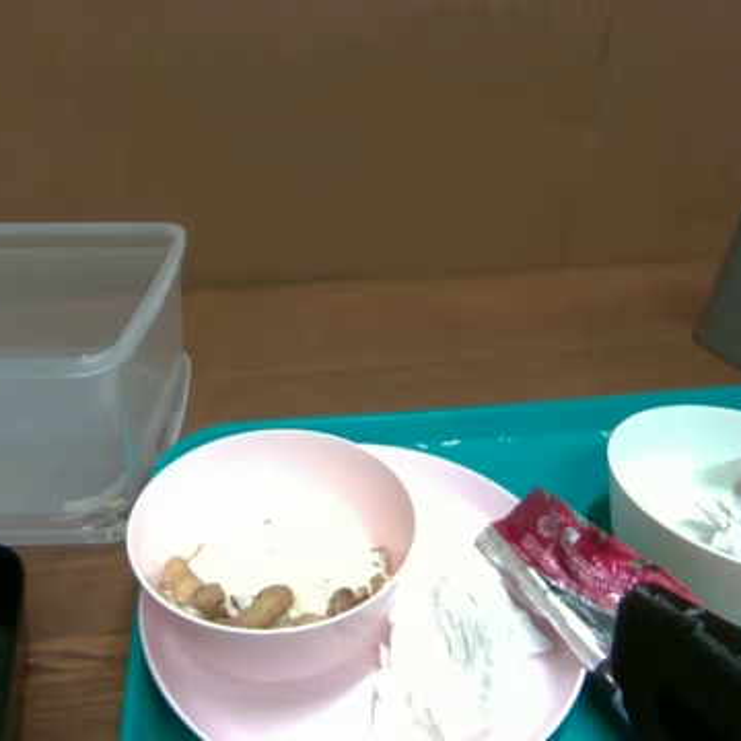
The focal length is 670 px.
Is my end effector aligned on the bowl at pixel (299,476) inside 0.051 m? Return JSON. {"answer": false}
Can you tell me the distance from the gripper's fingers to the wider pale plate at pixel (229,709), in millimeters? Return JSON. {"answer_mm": 184}
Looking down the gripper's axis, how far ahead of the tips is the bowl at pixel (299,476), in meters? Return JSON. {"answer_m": 0.206}
